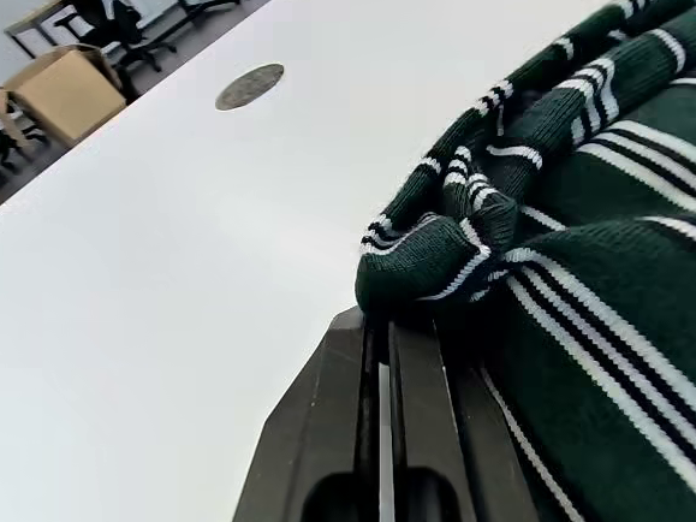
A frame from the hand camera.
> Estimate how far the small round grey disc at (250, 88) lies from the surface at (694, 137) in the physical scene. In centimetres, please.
Around 30 cm.
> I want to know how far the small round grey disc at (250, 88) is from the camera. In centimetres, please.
It's about 32 cm away.
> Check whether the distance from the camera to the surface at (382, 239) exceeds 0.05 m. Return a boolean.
true
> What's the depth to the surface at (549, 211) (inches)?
Somewhere near 4 in.
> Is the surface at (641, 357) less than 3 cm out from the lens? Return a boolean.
false
